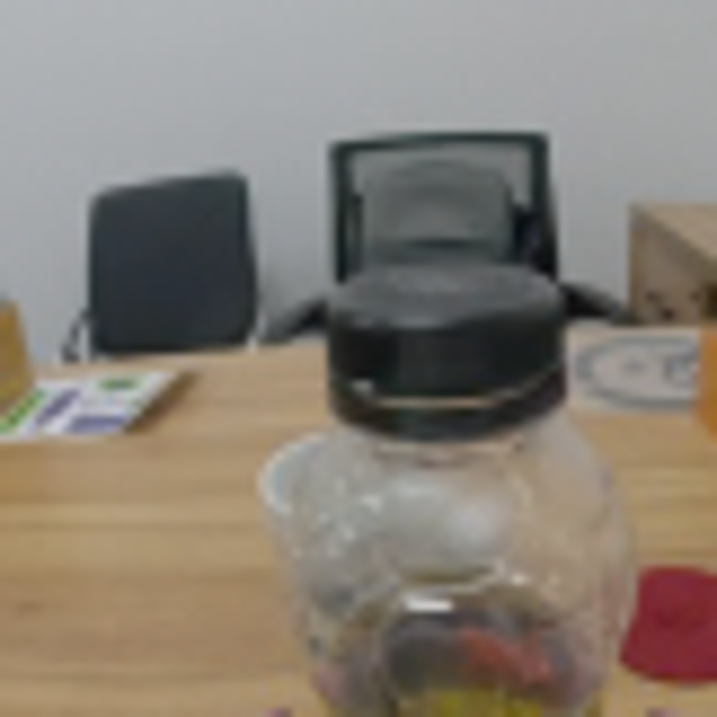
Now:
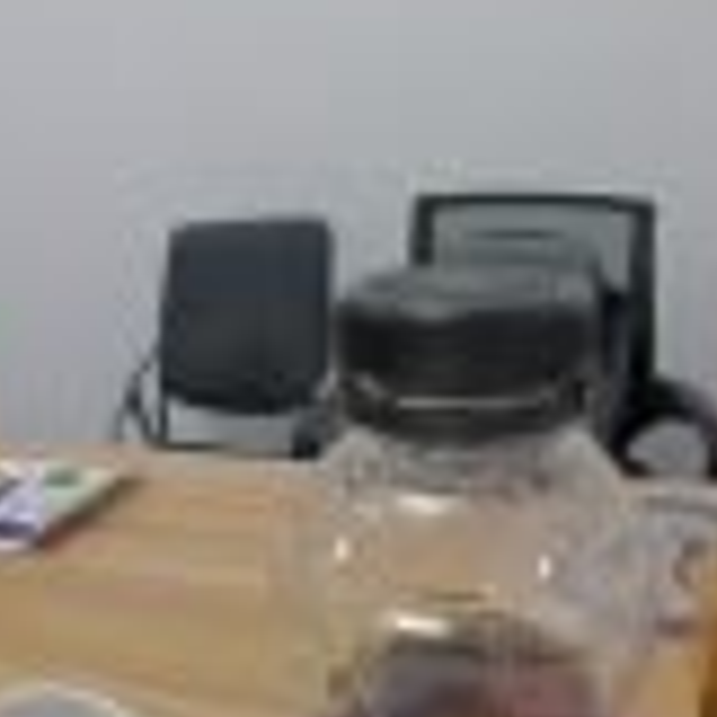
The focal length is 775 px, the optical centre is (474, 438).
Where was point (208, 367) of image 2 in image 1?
[138, 321]
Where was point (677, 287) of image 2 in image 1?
[573, 207]
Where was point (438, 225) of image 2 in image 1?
[354, 170]
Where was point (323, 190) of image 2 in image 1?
[236, 147]
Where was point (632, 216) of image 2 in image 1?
[529, 148]
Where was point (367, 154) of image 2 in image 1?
[272, 111]
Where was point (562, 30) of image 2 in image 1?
out of view
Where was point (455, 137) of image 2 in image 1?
[354, 89]
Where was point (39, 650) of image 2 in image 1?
[189, 491]
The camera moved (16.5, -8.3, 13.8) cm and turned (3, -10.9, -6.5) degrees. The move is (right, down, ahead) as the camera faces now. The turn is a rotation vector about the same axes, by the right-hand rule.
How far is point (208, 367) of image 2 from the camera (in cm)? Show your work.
Match in image 1: (138, 321)
Lens distortion: too large to triangulate
Depth by eye ≈ 150.5 cm
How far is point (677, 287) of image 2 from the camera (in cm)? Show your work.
Match in image 1: (573, 207)
Lens distortion: too large to triangulate
Depth by eye ≈ 156.3 cm
